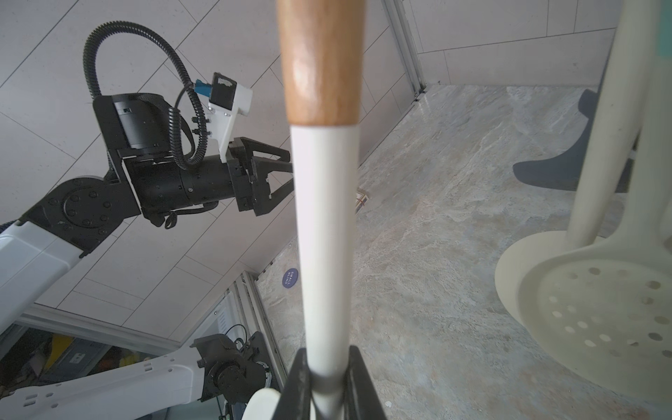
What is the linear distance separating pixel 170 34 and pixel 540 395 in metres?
0.773

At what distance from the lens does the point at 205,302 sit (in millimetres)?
711

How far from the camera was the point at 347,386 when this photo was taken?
0.074 m

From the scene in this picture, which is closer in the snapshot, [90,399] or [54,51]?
[90,399]

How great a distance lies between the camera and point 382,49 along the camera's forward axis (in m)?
0.620

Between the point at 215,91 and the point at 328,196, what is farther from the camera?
the point at 215,91

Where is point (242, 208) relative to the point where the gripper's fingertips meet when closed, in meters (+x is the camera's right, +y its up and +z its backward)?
(-0.113, 0.067, -0.223)

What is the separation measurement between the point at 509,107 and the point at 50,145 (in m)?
0.896

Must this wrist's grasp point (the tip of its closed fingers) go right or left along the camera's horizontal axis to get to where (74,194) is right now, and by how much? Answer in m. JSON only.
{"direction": "left", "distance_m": 0.261}

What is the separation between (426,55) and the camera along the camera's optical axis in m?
0.618

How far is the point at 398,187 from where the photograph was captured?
1.770 feet

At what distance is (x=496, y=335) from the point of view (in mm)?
308

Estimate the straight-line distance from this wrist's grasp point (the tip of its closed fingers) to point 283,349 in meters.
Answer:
0.452

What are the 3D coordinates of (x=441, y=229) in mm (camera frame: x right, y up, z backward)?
(210, -13, -427)

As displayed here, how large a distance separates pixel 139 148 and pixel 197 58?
322mm

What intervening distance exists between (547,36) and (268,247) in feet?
2.426

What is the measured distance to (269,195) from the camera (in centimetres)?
32.0

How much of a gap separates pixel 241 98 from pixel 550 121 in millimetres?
512

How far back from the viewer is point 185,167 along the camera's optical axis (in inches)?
11.62

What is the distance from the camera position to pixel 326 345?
6.7cm

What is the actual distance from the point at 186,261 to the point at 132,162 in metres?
0.413

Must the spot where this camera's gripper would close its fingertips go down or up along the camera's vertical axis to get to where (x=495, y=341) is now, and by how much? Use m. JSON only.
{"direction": "down", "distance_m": 0.093}

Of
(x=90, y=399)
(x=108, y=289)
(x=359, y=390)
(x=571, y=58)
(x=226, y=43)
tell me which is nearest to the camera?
(x=359, y=390)

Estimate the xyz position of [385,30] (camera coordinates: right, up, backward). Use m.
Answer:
(0.153, 0.457, -0.603)

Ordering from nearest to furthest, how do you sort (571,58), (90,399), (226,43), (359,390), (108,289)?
(359,390)
(90,399)
(571,58)
(226,43)
(108,289)

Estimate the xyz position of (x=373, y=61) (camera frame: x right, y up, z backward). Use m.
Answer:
(0.128, 0.399, -0.626)

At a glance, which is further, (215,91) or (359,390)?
(215,91)
